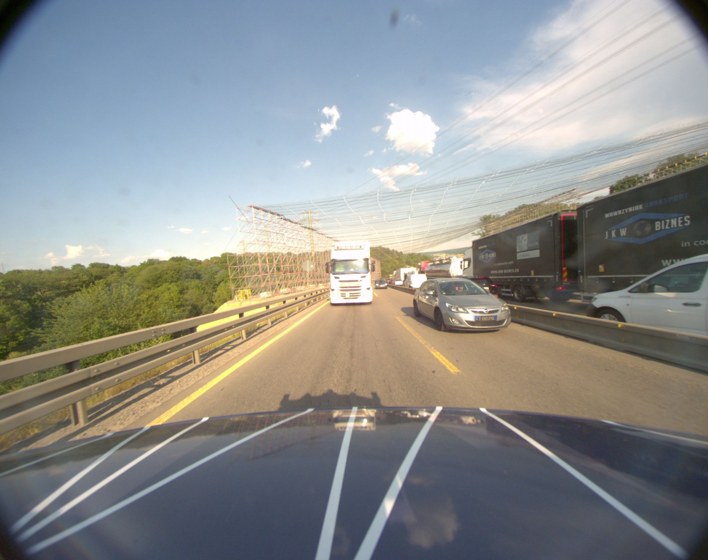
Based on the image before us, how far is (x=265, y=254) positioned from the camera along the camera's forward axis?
44948 millimetres

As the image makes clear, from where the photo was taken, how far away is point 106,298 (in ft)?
105

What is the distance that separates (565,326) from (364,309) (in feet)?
28.9

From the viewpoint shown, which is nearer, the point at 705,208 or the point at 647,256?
the point at 705,208

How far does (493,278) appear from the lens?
15.1m

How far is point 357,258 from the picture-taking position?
1414 cm

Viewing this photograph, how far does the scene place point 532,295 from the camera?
12405mm

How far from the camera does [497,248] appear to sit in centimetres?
1478

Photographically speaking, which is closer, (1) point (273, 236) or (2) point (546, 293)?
(2) point (546, 293)

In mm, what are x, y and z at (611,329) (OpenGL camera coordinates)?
(4977, -903, -4836)

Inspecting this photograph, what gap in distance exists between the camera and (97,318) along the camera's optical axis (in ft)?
96.1

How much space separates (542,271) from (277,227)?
4707 centimetres

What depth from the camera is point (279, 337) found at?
7467mm

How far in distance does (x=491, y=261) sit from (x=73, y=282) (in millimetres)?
114938

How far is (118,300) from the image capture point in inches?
1279

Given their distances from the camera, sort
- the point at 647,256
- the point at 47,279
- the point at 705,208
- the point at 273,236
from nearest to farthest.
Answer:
the point at 705,208 → the point at 647,256 → the point at 273,236 → the point at 47,279

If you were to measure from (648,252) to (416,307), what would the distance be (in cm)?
666

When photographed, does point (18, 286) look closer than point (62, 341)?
No

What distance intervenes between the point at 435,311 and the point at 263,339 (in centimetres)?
517

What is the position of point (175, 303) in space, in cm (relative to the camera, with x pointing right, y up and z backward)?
(-5185, -596, -7151)

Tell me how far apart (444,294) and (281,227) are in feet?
160

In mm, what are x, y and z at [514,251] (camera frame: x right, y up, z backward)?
(8422, 1665, -13171)

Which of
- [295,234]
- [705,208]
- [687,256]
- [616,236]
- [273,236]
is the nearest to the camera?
[705,208]
